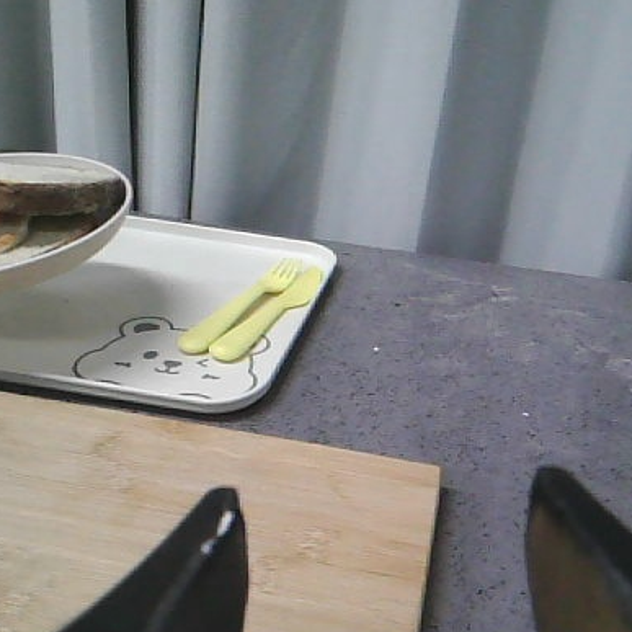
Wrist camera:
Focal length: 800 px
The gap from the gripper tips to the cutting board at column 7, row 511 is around 308mm.
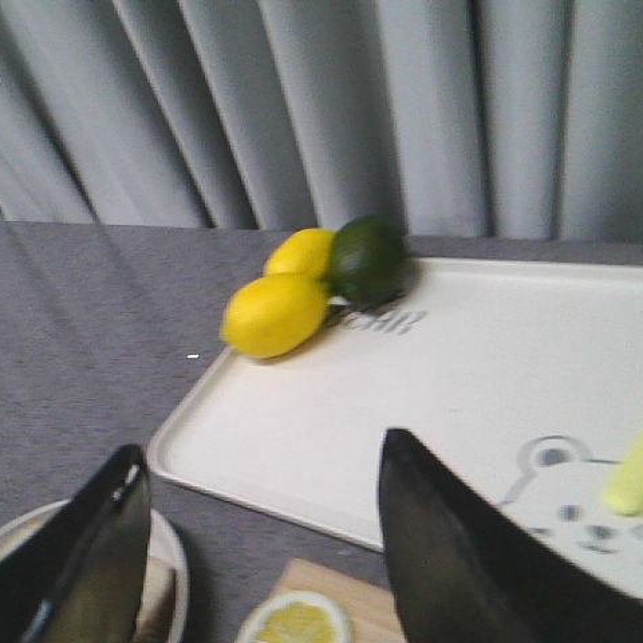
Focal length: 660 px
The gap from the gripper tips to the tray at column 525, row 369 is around 386mm.
